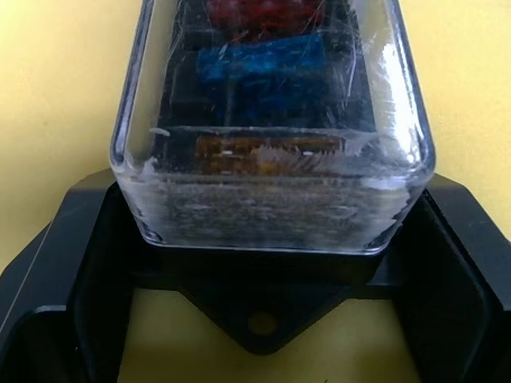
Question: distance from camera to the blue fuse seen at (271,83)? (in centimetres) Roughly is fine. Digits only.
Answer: 6

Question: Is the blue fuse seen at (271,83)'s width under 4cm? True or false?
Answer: true

